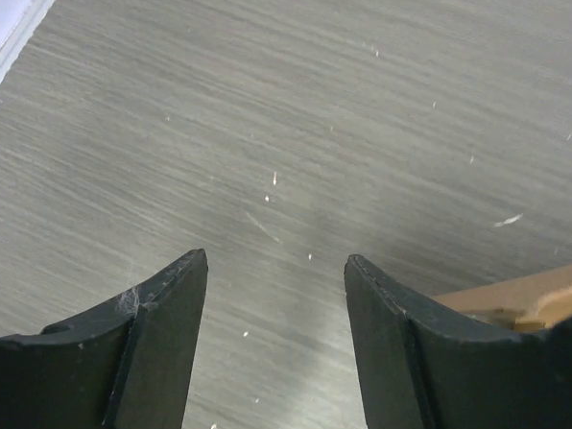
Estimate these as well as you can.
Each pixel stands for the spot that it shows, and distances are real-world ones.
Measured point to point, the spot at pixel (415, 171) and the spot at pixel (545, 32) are 186 millimetres apart.
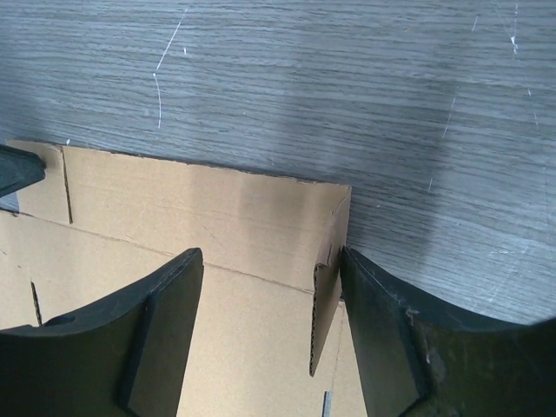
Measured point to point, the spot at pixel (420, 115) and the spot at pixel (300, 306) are 112 millimetres apart.
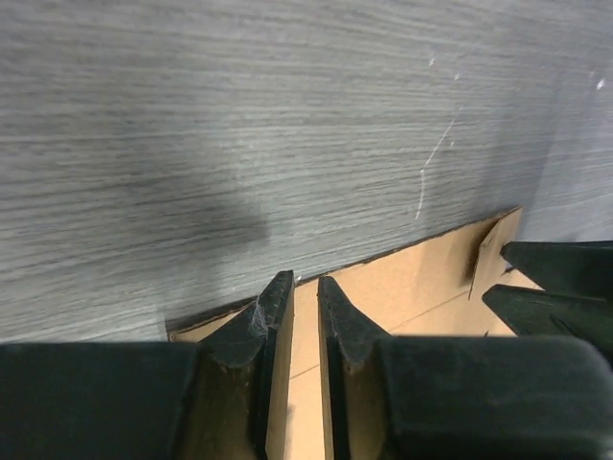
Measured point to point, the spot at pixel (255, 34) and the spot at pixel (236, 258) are 85 millimetres apart.
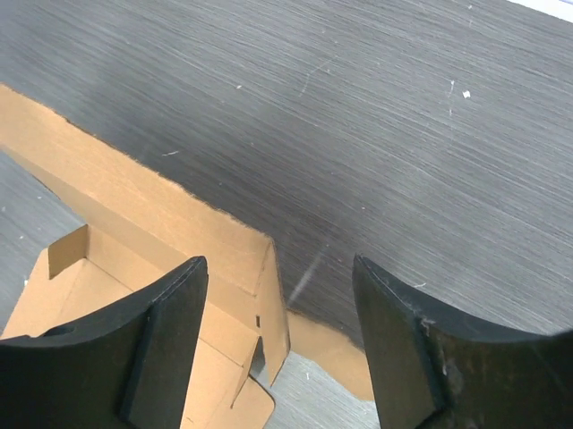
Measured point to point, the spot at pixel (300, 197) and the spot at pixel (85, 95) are 350 millimetres apart.
